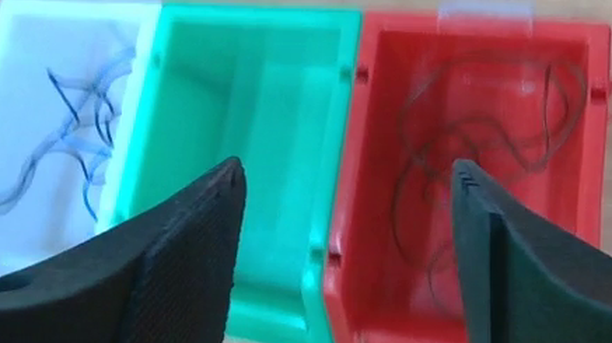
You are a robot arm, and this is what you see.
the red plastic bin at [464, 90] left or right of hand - Right
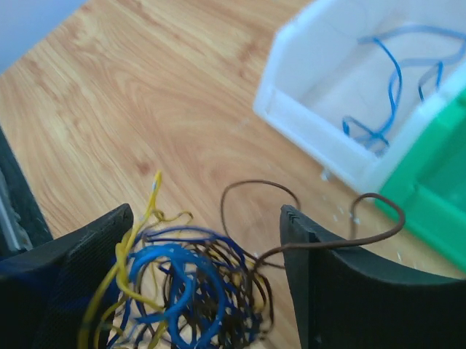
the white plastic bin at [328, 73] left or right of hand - Right
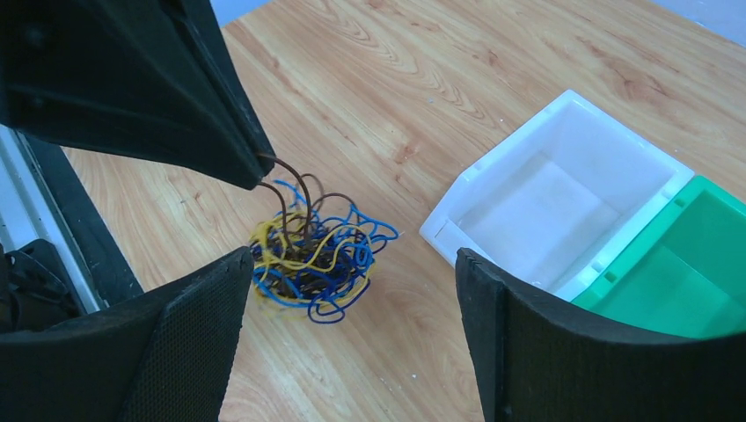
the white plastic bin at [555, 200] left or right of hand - Right
